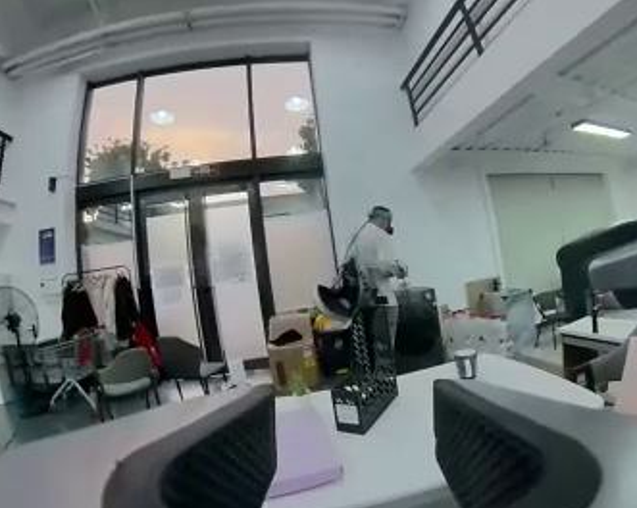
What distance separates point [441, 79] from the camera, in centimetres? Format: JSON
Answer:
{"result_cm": 297}
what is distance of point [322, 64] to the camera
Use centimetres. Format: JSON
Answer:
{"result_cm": 384}
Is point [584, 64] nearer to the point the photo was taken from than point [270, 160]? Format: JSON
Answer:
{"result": true}
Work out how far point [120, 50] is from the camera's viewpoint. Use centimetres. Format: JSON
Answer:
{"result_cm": 348}
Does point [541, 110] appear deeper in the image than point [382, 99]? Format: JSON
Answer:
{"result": false}
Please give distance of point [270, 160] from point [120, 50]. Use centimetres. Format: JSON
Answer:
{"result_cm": 304}
